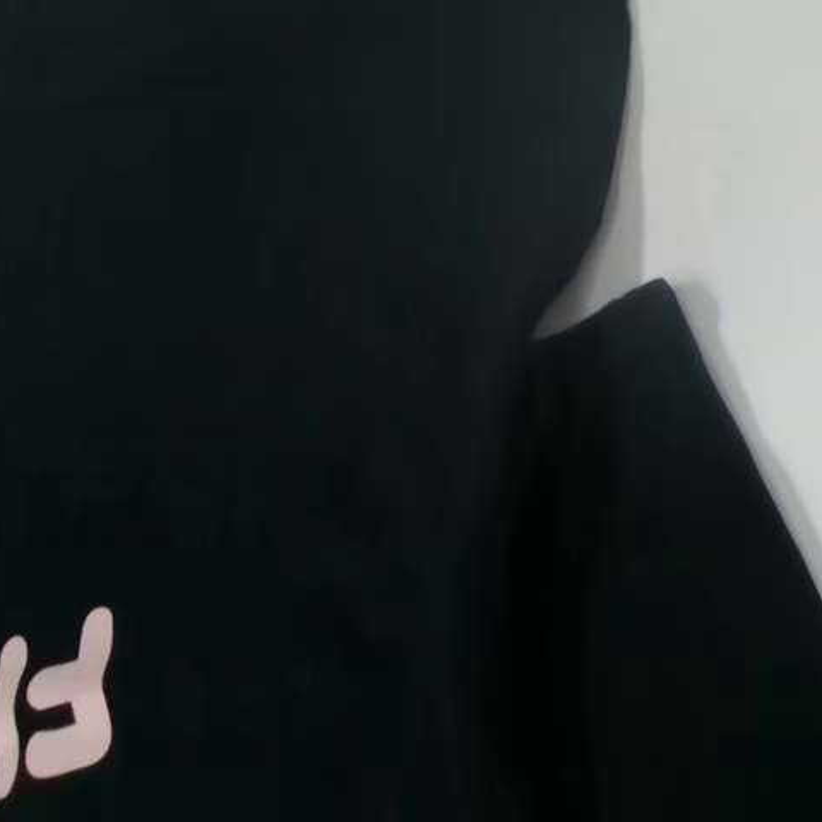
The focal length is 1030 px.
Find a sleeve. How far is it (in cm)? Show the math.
Position in the image: (670, 583)
Edge pixels: (510, 665), (796, 546)
Size in the image = sqrt((796 - 510)**2 + (665 - 546)**2) = 310 px
True size ~ 7.0 cm
Distance from the camera = focal length * true size / size in the image = 1030 * 7.0 / 310 = 23.3 cm
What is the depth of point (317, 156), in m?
0.35
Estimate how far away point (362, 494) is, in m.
0.29
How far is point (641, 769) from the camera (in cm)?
22.4
